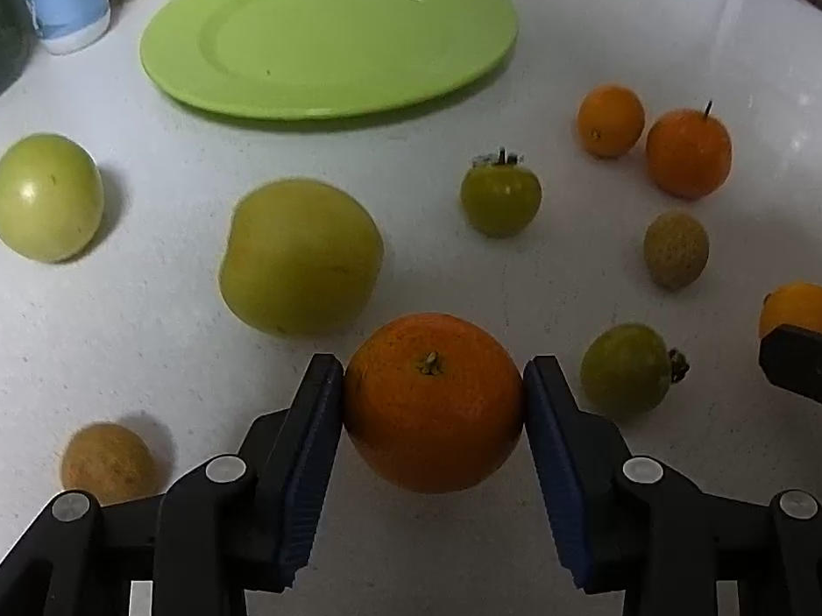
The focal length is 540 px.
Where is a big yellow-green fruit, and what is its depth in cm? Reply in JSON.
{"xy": [301, 256], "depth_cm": 14.3}
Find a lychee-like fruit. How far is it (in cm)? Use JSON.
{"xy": [676, 249], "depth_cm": 18.1}
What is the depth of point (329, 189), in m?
0.160
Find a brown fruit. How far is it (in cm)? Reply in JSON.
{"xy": [107, 466], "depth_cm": 11.3}
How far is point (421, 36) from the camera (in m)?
0.297
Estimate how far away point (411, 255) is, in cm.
19.7
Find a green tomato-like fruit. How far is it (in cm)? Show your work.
Position in the image: (501, 199)
Edge pixels: (466, 172), (534, 217)
Size in the image = sqrt((534 - 466)**2 + (217 - 172)**2) = 82 px
Actual size ~ 3.0 cm
Depth = focal length * actual size / size in the image = 540 * 3.0 / 82 = 19.8 cm
